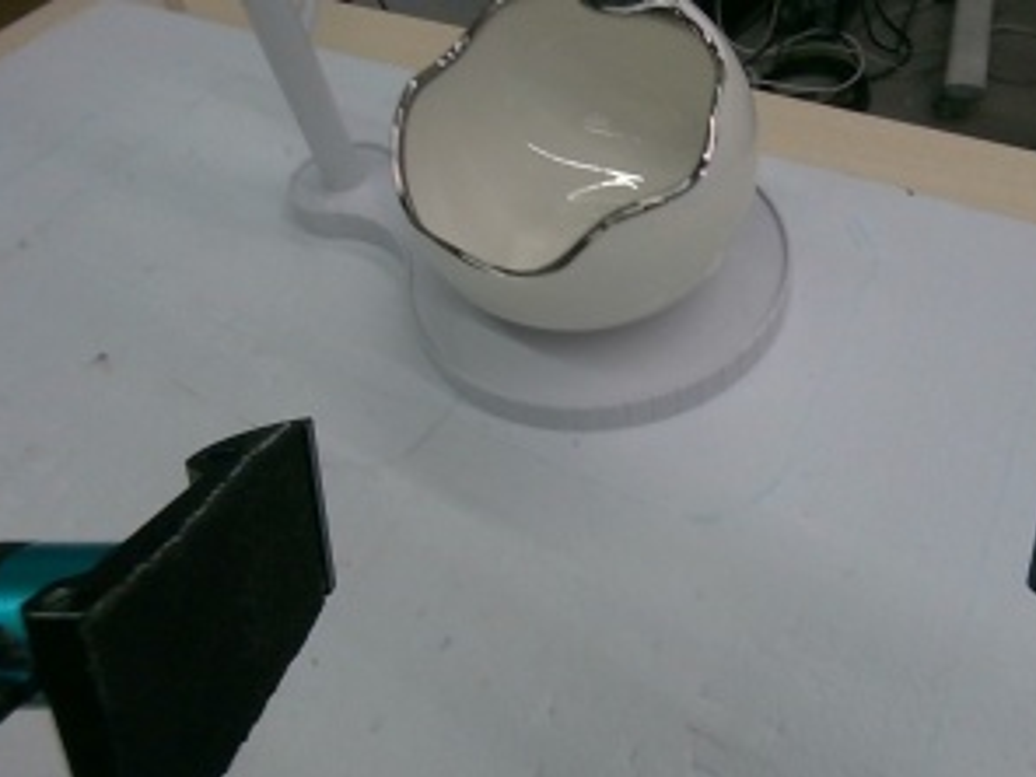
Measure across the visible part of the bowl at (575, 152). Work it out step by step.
Physical span ≈ 13.0 cm
Edges: (397, 166), (754, 166)
Span in pixels = 754 - 397 = 357 px
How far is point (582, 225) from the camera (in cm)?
33.8
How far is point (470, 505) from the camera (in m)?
0.282
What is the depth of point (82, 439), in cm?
31.8
